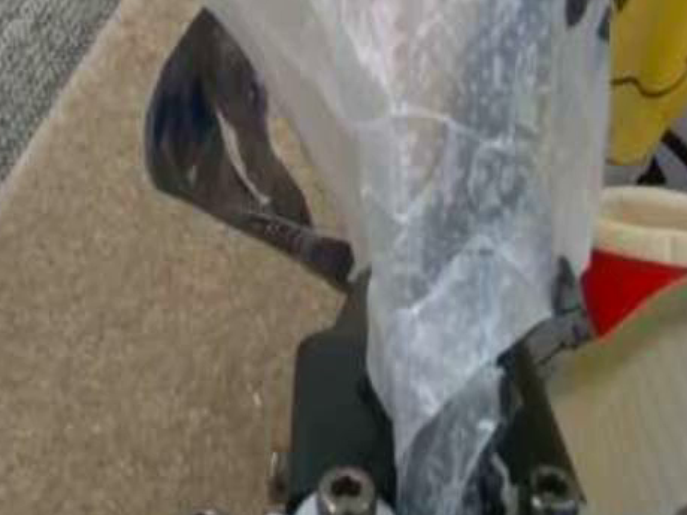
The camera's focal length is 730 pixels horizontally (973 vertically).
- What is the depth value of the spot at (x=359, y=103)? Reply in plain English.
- The spot at (x=359, y=103) is at a depth of 116 millimetres.
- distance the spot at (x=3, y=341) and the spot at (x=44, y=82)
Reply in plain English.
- Measured point to point, the spot at (x=3, y=341) and the spot at (x=44, y=82) are 121 millimetres apart.
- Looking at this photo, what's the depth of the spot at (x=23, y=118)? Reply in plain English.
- From the lens, the spot at (x=23, y=118) is about 383 millimetres away.
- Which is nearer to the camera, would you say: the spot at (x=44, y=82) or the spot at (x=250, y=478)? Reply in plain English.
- Of the spot at (x=44, y=82) and the spot at (x=250, y=478), the camera is closer to the spot at (x=250, y=478).
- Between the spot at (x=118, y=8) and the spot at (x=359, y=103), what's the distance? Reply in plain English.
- distance from the spot at (x=118, y=8) to the spot at (x=359, y=103) is roughly 345 millimetres
